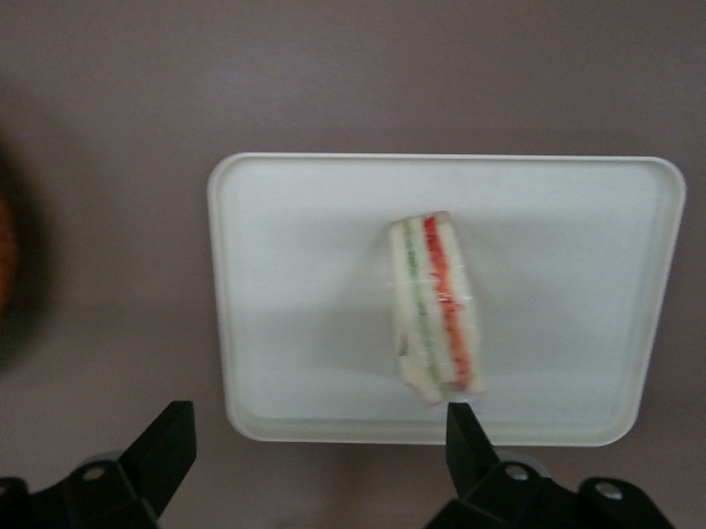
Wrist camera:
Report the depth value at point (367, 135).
approx. 33.8cm
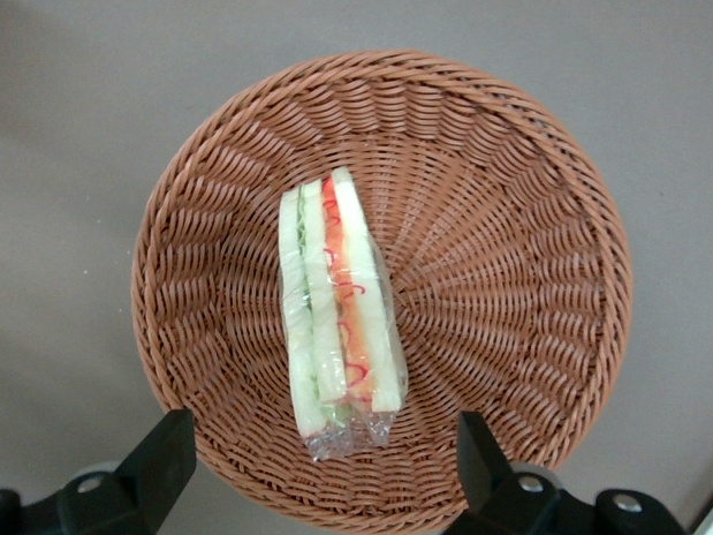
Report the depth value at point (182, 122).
approx. 30.3cm
